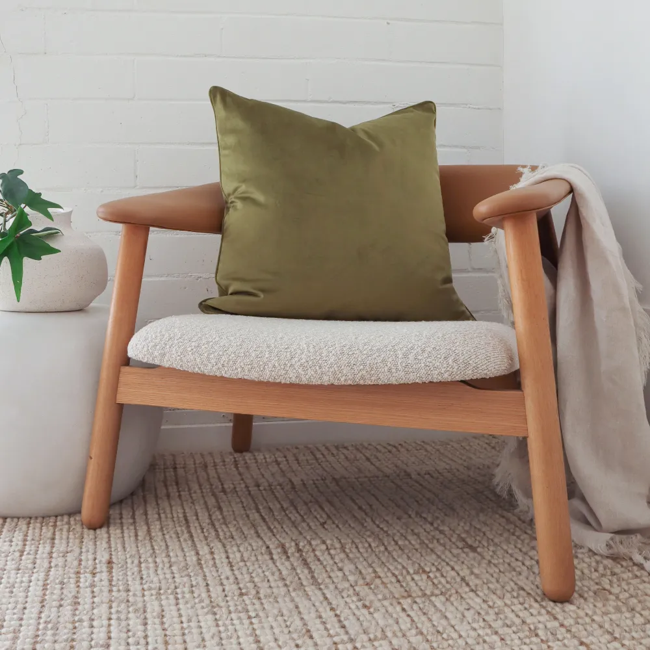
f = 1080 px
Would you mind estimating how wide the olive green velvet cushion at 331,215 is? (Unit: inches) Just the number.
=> 19.7
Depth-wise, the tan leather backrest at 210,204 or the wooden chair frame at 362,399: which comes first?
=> wooden chair frame
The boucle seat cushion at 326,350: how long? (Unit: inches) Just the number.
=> 21.4
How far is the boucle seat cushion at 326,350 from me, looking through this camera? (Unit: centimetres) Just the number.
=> 150.6
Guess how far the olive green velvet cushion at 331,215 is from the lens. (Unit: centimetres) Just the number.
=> 182.0
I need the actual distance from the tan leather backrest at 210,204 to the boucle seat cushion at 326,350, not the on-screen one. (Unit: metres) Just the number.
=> 0.503
